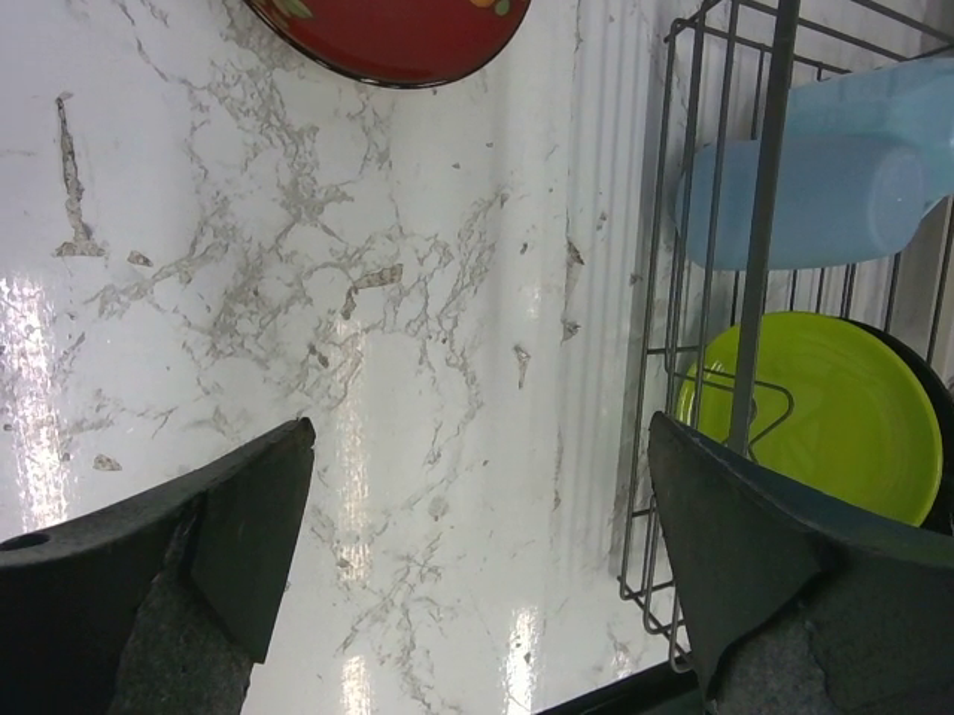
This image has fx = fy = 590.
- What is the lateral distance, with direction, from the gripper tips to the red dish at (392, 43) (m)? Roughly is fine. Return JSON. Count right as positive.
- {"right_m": -0.04}
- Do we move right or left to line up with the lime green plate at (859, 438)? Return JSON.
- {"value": "right"}
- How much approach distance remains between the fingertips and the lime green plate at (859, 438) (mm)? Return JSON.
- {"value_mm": 86}
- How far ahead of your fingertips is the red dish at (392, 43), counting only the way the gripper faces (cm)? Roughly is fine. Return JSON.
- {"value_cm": 19}
